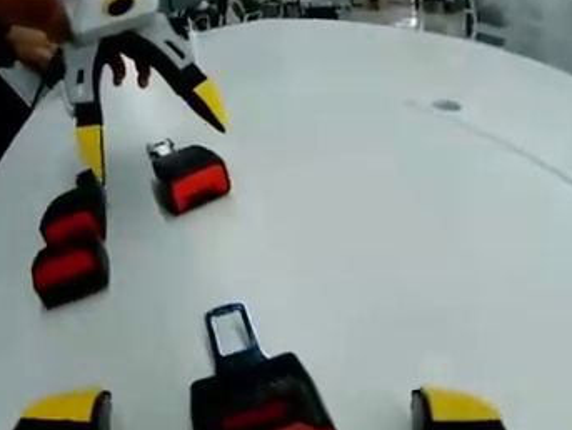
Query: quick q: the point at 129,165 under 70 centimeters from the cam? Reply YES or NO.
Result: YES
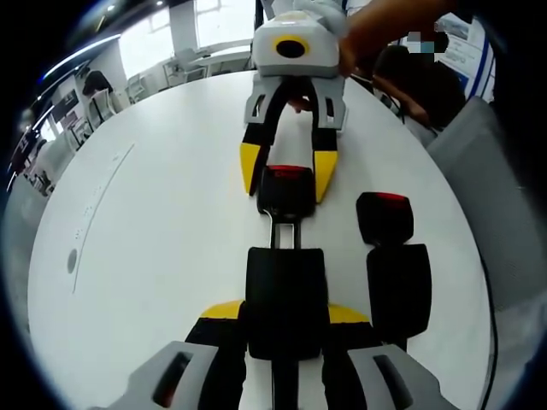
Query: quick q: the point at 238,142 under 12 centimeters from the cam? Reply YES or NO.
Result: NO
